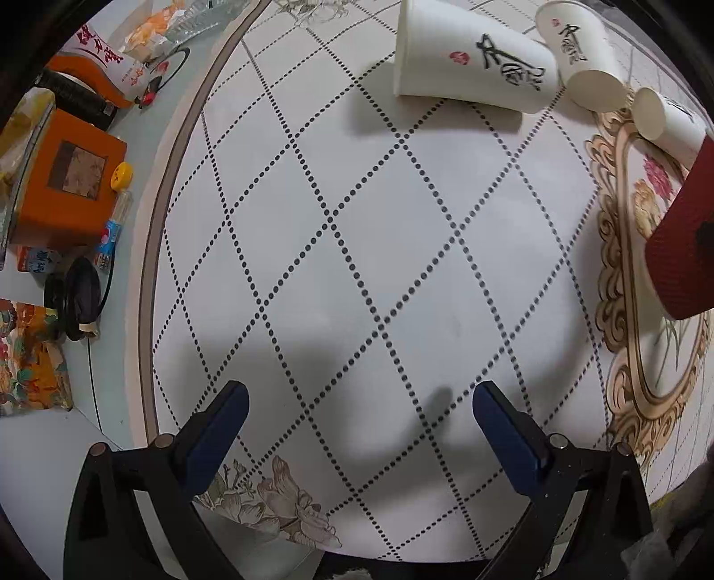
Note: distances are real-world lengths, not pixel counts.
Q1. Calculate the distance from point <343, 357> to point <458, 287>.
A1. Roughly 7.1cm

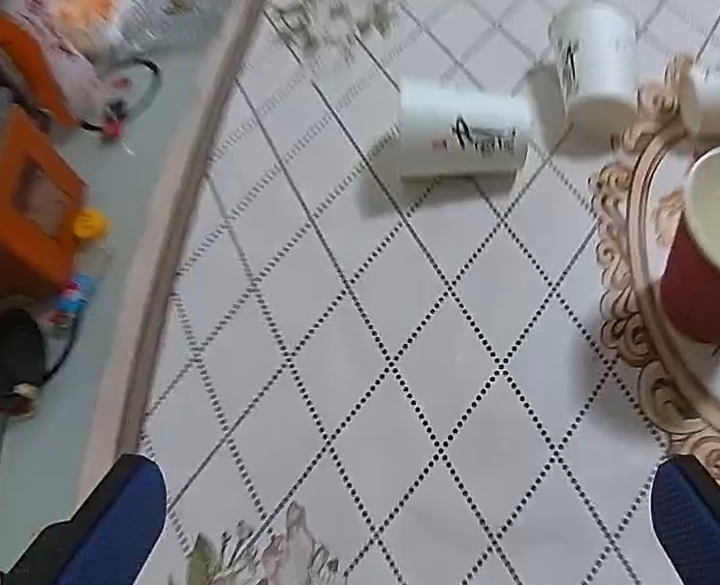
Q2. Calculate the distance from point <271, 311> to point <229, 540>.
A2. Roughly 15.9cm

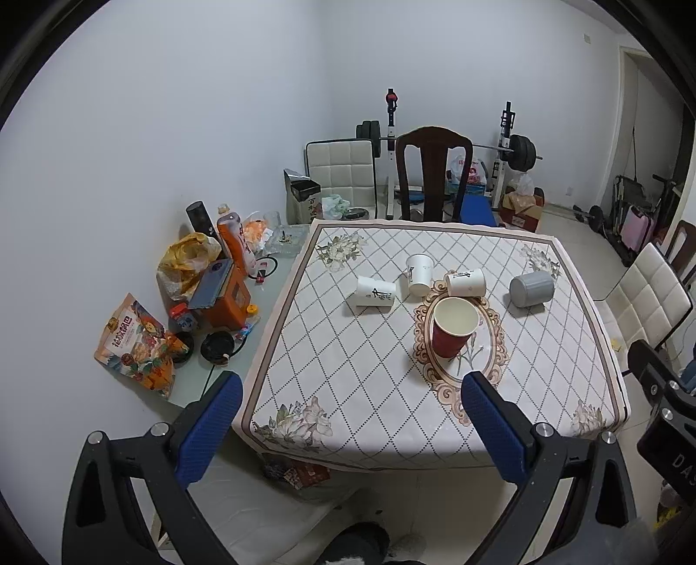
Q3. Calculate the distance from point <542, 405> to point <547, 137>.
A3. Roughly 271.3cm

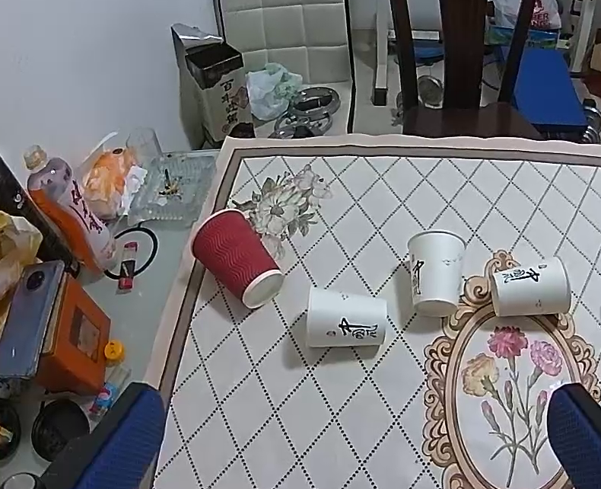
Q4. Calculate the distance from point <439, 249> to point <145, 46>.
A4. Roughly 84.5cm

